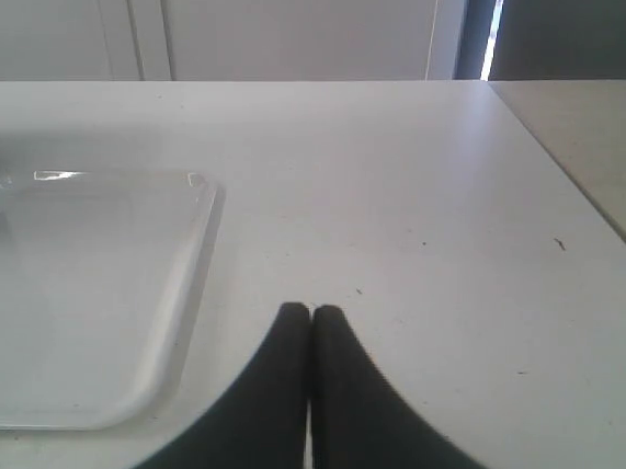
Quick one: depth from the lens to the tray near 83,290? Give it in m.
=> Roughly 0.378 m
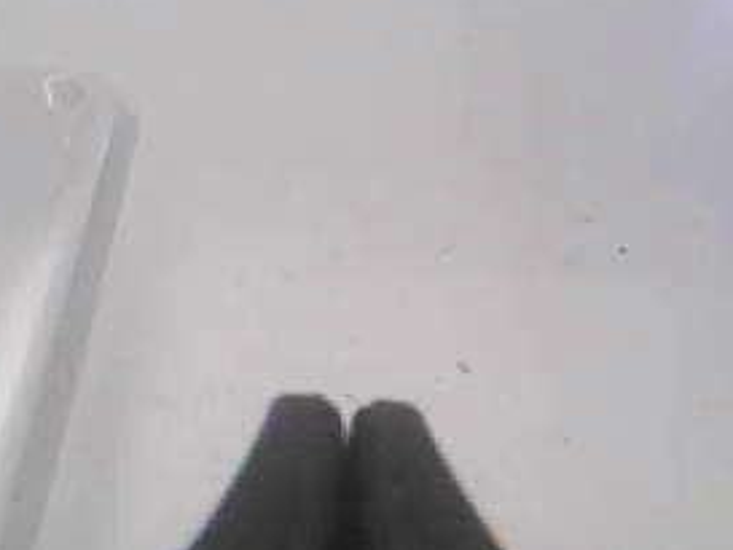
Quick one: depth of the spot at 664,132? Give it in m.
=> Roughly 0.478 m
